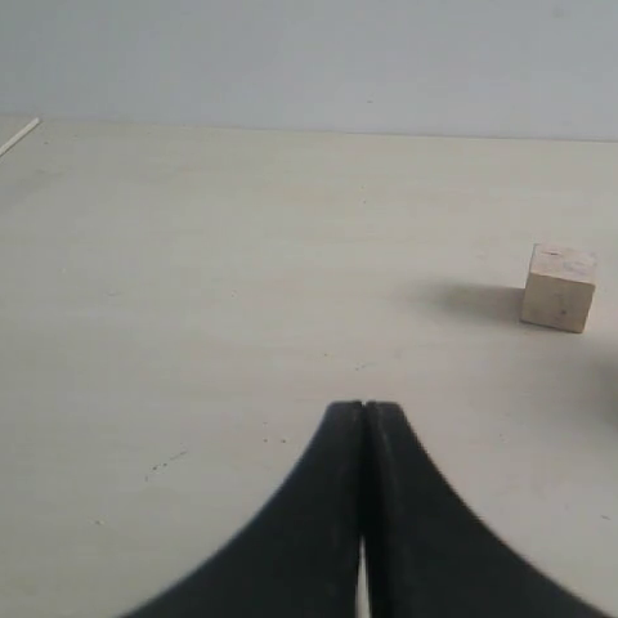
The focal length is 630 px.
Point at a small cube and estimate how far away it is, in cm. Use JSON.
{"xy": [559, 295], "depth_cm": 39.8}
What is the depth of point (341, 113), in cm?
66.0
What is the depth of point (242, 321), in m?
0.41
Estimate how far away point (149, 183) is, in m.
0.57
